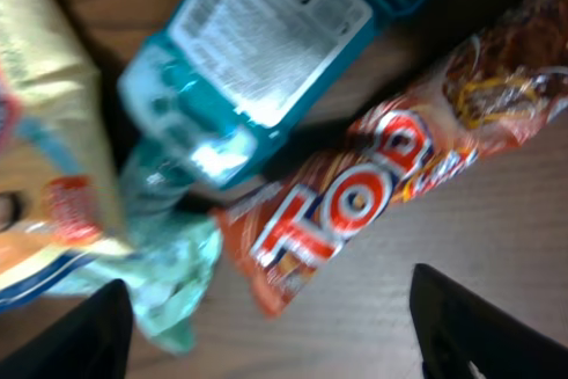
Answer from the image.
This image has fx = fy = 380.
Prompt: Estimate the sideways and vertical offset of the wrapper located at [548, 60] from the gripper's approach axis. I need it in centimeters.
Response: 9.5 cm to the right and 5.2 cm up

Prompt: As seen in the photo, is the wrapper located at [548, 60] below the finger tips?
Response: no

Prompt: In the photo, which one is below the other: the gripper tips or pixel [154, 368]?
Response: pixel [154, 368]

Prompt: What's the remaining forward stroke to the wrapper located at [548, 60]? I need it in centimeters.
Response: 5.5 cm

